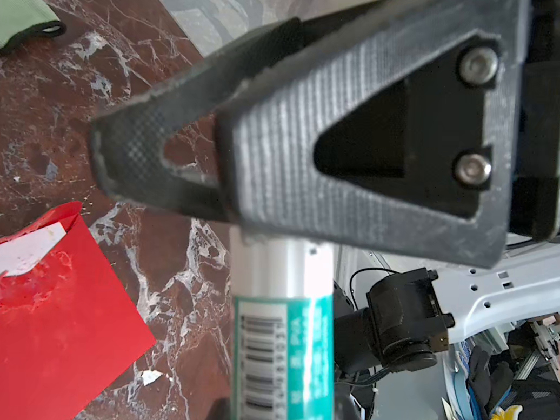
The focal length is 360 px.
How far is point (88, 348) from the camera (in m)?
0.242
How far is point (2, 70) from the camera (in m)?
0.282
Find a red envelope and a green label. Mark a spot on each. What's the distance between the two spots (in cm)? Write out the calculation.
Red envelope: at (31, 339), depth ≈ 21.8 cm
Green label: at (284, 330), depth ≈ 6.6 cm
Offset across the image ≈ 16.0 cm
Depth offset = 21.8 − 6.6 = 15.2 cm
Distance = √(offset across the image² + depth offset²) = √(16.0² + 15.2²) = 22.1 cm
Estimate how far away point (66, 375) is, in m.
0.225
